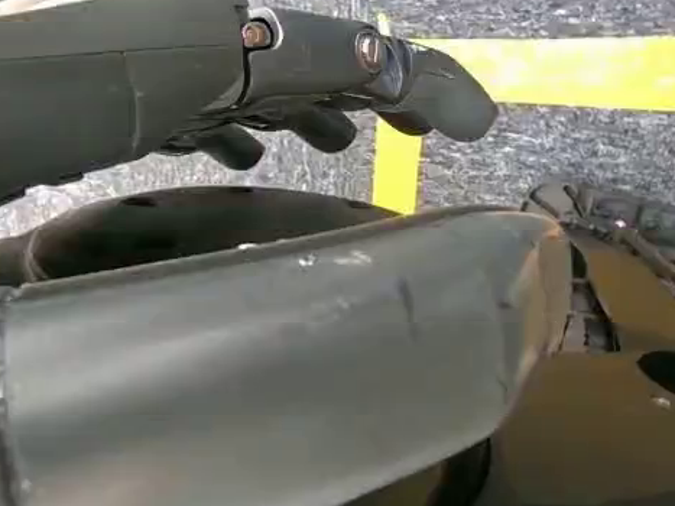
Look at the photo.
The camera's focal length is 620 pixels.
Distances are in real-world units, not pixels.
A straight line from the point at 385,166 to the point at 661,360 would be 18.5 inches long.
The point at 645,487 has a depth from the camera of 5.2 inches.
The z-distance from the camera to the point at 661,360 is 8.6 inches.
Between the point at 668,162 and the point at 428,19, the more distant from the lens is the point at 428,19.
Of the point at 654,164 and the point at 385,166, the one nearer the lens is the point at 654,164.
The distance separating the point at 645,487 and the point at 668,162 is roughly 18.0 inches.
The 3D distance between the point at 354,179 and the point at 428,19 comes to 7.1 inches.
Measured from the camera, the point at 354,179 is 27.1 inches away.
